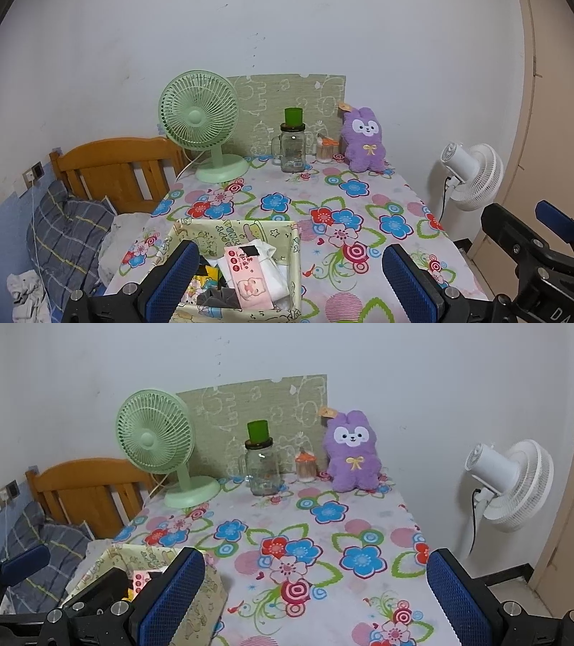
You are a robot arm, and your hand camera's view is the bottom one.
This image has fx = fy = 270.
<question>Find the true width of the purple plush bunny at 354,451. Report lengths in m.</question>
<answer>About 0.128 metres</answer>
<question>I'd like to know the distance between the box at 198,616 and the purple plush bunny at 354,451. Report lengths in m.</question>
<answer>About 0.517 metres</answer>
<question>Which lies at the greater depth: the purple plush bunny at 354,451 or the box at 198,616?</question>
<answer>The purple plush bunny</answer>
